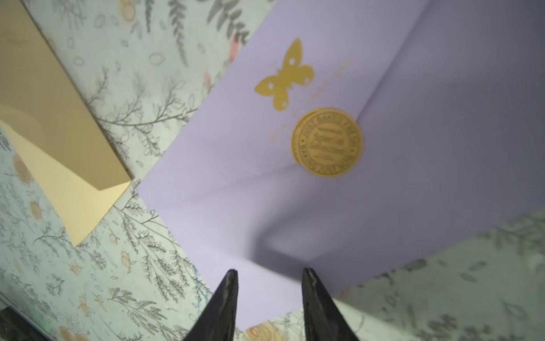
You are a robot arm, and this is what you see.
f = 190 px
1. Work out whether, in its camera frame, the gripper shifts up or down to point straight at the lilac paper envelope seen at (236, 192).
up
2. how far ahead of the gripper tips is the lilac paper envelope seen at (236, 192) along its axis
(Unit: m) Roughly is fine.
0.02
3. Is the lilac paper envelope seen at (236, 192) leftwards compared to the claw?
yes
